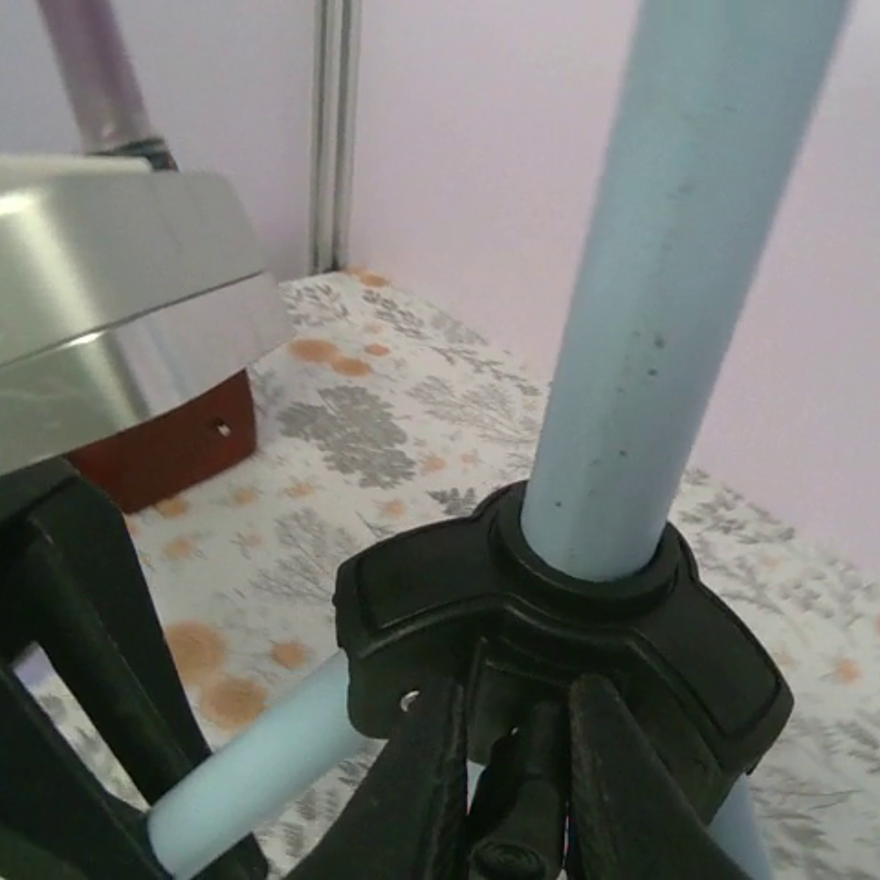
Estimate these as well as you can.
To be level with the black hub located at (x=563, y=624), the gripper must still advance 0.7 centimetres.
